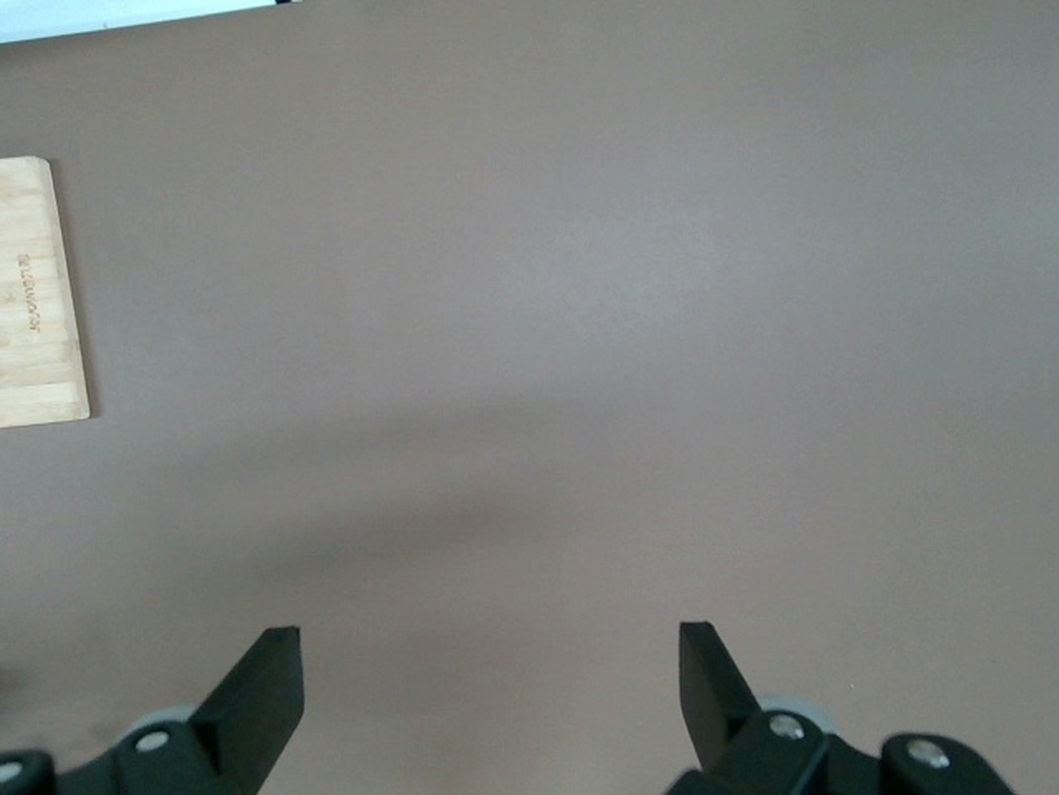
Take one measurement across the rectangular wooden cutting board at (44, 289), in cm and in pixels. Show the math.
Real span ~ 23.6 cm
Endpoints: (44, 161), (44, 421)
Span in pixels = 421 - 161 = 260 px
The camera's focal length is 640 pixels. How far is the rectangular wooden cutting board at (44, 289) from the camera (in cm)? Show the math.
Depth = focal length * real span / span in pixels = 640 * 23.6 / 260 = 58.1 cm
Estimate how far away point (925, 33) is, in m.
0.561
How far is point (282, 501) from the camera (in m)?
0.607
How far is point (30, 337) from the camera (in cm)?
58.0
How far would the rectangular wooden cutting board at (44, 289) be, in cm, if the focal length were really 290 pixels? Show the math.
Depth = focal length * real span / span in pixels = 290 * 23.6 / 260 = 26.3 cm
